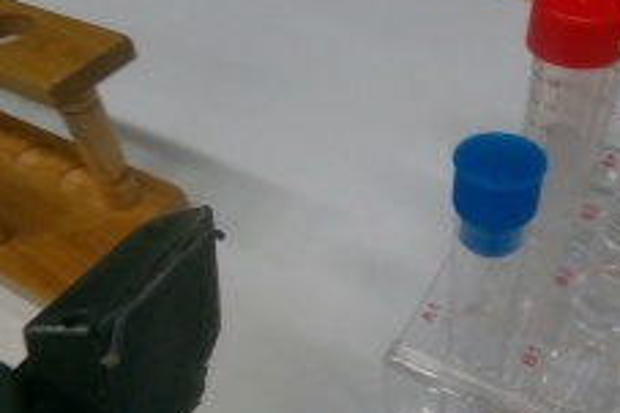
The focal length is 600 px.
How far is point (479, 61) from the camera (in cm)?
34.3
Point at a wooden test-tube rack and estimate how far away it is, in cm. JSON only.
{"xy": [25, 198], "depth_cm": 24.7}
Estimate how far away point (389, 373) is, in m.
0.133
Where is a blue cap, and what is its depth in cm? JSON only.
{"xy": [501, 162], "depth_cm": 10.4}
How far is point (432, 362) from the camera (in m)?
0.127
